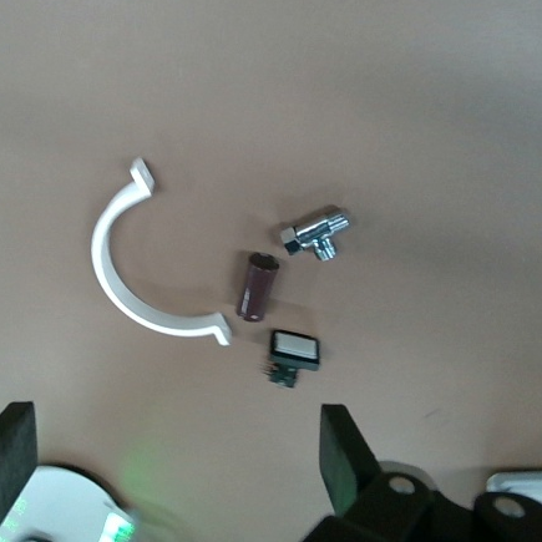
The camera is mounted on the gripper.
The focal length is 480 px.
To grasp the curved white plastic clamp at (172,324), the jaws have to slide left.
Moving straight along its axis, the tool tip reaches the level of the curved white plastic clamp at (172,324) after 32.5 centimeters.
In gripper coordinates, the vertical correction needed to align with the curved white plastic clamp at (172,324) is 4.4 centimeters down.
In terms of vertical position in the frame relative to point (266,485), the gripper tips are further up.
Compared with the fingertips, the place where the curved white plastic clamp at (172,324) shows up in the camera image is higher.
